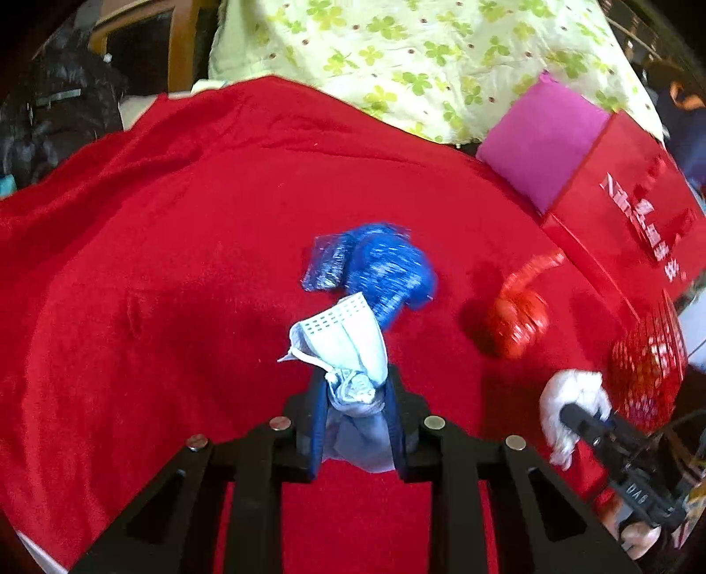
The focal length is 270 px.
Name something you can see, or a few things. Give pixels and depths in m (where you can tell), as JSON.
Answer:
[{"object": "red blanket", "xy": [176, 265], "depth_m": 0.220}, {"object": "green flowered quilt", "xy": [419, 58]}, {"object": "red paper bag", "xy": [631, 208]}, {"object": "red mesh basket", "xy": [648, 362]}, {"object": "knotted blue plastic bag", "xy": [379, 270], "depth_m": 0.197}, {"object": "magenta cushion", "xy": [538, 141], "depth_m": 0.426}]

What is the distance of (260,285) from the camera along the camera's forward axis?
22.7cm

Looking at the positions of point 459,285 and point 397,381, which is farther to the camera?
point 459,285

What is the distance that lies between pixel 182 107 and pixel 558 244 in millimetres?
738

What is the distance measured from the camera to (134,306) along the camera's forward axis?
0.610 feet

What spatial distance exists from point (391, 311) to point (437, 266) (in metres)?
0.123

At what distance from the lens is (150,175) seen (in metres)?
0.284

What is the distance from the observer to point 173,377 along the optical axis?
0.165 metres

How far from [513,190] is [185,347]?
0.684 m

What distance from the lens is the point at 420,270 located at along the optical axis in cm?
20.0

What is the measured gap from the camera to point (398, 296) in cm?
19.5

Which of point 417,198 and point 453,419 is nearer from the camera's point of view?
point 453,419

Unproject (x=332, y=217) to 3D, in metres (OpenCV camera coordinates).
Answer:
(-0.024, -0.098, 0.300)

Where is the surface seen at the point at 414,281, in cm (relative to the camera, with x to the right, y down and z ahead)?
(4.6, -1.6, 19.6)

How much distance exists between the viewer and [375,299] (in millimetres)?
194

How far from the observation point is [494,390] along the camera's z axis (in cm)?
21.1

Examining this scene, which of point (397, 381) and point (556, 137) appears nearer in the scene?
point (397, 381)

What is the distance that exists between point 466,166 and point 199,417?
0.670 metres
